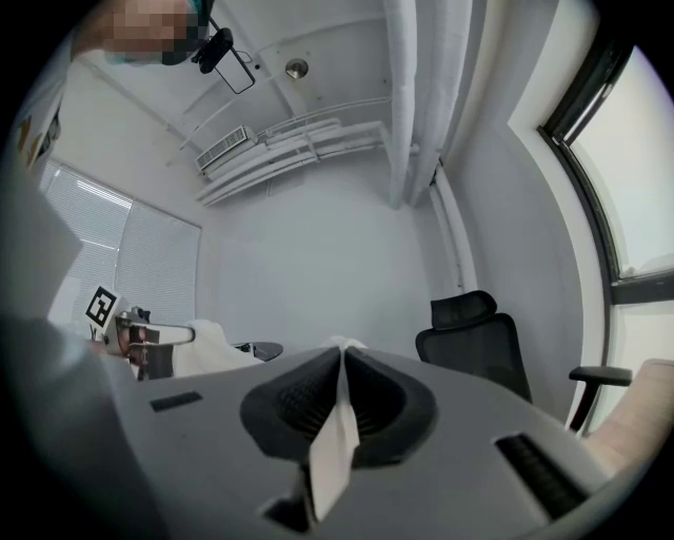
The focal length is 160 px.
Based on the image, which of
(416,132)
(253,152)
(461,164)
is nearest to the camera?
(461,164)

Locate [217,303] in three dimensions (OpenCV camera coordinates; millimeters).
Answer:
(-1865, 526, 2013)

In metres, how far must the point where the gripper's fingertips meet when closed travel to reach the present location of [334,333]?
1.581

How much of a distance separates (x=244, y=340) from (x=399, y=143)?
2579 mm

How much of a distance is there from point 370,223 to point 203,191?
2.463 metres

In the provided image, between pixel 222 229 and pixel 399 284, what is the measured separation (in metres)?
2.780

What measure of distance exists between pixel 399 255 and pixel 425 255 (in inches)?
10.56

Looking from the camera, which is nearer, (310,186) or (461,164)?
(461,164)

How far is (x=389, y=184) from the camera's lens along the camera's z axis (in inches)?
66.96

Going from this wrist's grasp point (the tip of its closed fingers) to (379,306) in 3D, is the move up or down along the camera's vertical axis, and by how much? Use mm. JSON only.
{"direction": "down", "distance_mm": 320}

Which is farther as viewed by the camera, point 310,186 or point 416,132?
point 310,186

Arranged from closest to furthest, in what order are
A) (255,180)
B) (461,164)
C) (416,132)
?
(461,164), (416,132), (255,180)

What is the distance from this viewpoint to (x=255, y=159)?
1.573 m

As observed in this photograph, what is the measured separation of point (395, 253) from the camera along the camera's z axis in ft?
5.111

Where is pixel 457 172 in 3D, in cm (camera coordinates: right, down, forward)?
(97.8, -80.6, 103.7)

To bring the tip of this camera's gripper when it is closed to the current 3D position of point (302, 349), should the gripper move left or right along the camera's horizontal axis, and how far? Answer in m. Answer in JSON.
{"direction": "left", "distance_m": 0.414}

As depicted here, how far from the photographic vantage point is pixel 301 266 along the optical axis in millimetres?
1778

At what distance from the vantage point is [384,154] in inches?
70.38

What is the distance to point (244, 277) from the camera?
6.412 ft

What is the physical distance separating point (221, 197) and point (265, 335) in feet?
7.012

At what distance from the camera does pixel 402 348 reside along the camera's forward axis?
138.0 centimetres

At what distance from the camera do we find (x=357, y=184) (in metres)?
1.794

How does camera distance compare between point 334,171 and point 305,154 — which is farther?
point 334,171

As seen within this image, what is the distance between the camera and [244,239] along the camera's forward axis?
2.070m

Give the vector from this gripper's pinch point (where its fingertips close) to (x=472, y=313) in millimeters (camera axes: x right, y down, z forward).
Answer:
(641, 167, 518)

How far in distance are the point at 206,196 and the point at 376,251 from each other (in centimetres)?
267.1

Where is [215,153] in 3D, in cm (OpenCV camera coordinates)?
(-156.3, -142.7, 140.2)
